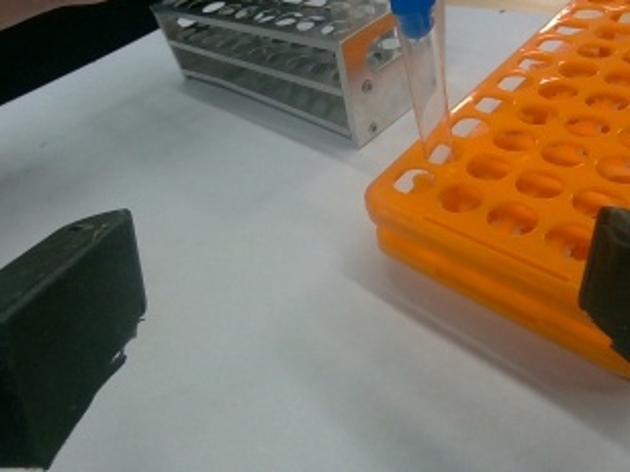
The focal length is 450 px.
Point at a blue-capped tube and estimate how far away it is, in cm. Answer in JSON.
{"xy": [420, 9], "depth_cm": 15.0}
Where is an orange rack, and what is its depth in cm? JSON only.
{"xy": [614, 119], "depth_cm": 19.3}
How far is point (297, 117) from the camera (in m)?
0.347
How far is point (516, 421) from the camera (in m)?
0.161
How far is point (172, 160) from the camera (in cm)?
34.0
